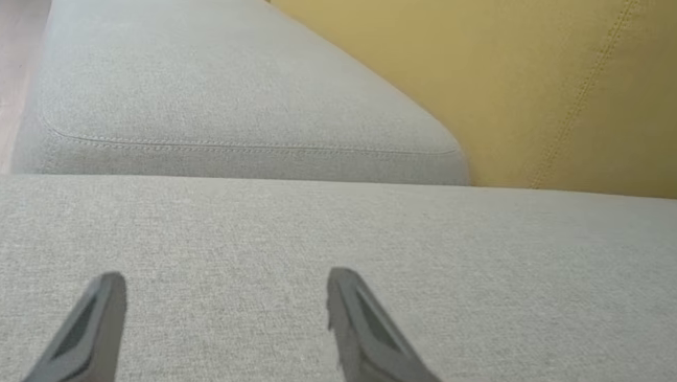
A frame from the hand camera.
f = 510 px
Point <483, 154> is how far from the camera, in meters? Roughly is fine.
0.77 m

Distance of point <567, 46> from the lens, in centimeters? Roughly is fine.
68 cm

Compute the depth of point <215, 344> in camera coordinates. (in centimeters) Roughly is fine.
22 cm

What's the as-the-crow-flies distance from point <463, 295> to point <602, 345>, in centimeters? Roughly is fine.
7 cm

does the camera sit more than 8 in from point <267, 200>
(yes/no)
yes

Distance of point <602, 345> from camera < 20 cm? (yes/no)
no

